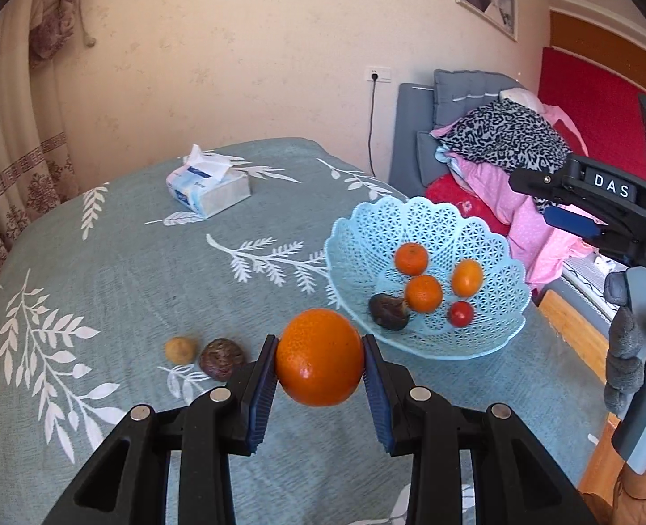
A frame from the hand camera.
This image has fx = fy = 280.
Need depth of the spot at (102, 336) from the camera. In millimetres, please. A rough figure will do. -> Around 221mm.
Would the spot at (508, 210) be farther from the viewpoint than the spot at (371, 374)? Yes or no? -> Yes.
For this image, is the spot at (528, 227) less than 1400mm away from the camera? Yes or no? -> Yes.
